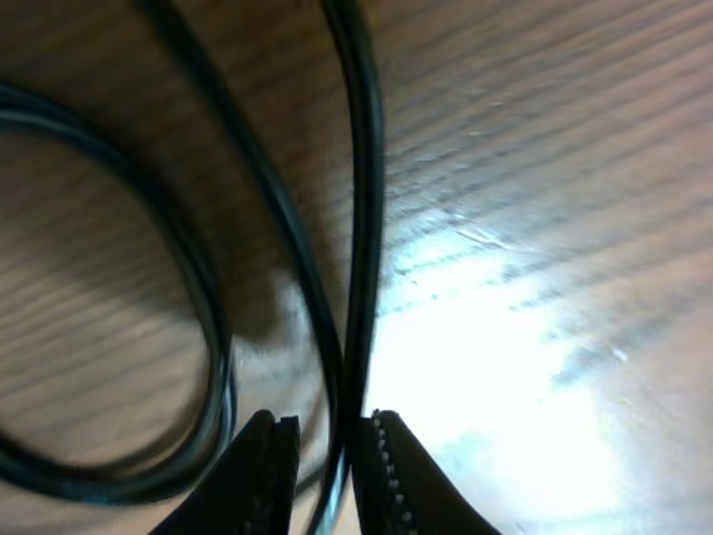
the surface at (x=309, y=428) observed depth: 12 cm.
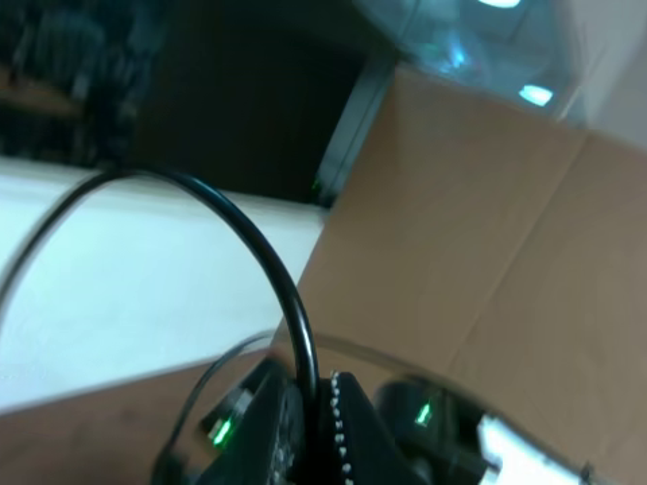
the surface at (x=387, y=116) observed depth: 98 cm.
